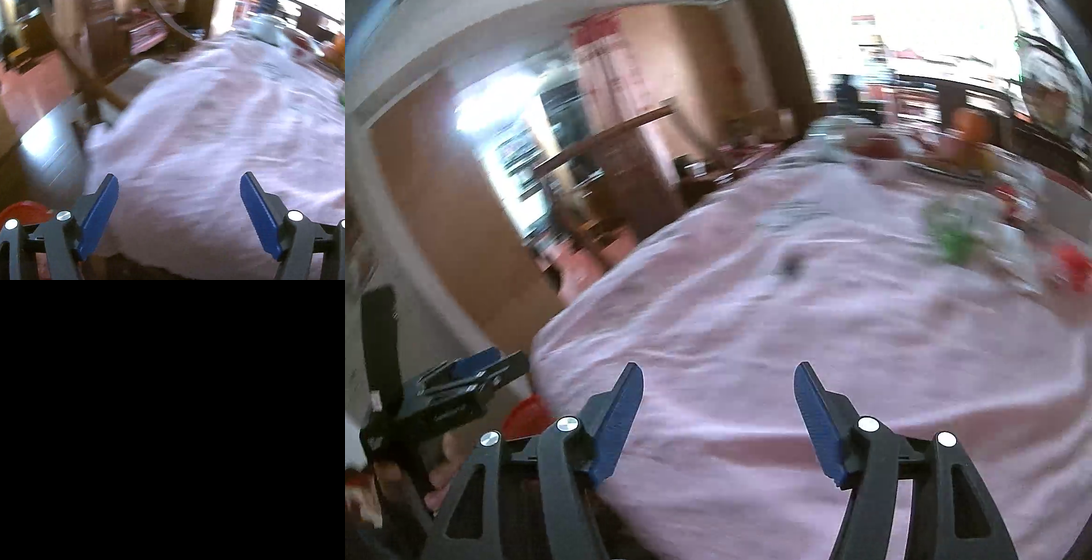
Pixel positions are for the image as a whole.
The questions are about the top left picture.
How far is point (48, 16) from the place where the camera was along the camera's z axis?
38.8 cm

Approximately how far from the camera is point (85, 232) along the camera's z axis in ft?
0.227

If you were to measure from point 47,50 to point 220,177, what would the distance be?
3489 mm

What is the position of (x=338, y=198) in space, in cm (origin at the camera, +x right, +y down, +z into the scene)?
(20.6, 7.9, 17.6)

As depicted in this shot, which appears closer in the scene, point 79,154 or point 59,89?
point 79,154

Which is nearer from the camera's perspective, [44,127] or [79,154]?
[79,154]

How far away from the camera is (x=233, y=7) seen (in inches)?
103.36

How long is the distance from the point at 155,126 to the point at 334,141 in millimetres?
297

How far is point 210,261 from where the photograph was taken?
152 mm

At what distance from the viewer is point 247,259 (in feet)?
0.470

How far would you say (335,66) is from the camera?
47.3cm

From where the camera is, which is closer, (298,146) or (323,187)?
(323,187)

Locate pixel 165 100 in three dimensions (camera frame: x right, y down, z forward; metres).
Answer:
(-0.009, -0.051, 0.250)

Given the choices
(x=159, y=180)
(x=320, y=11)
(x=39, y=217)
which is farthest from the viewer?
(x=320, y=11)

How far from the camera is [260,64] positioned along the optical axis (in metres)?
0.398

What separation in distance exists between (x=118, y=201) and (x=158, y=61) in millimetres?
830

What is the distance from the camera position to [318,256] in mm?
129

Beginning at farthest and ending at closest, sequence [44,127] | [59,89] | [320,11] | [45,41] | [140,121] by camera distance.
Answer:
[45,41] → [59,89] → [44,127] → [320,11] → [140,121]

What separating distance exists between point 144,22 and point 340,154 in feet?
6.008

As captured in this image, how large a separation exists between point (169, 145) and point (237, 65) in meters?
0.251

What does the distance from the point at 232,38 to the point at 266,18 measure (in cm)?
19.8

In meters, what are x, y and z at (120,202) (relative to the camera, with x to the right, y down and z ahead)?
(-0.048, 0.059, 0.175)

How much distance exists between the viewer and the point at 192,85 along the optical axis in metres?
0.274
